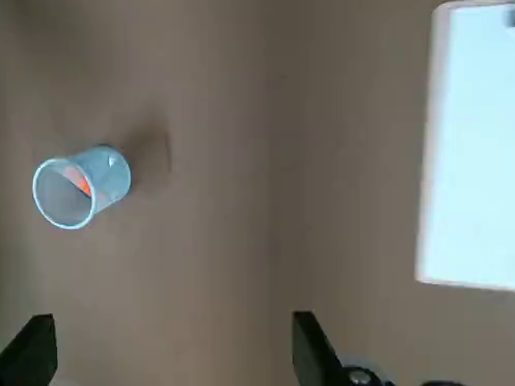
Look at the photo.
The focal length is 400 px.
Left or right: in which direction does the clipboard at pixel [473, 233] need to move to be horizontally centred, with the camera kept still?
=> Left.
Would you say the claw sits to the right of the blue cup?
=> Yes.
Hey, if I nudge the gripper 7.6 inches forward, are the fingertips going to end up short of the blue cup?
=> Yes.
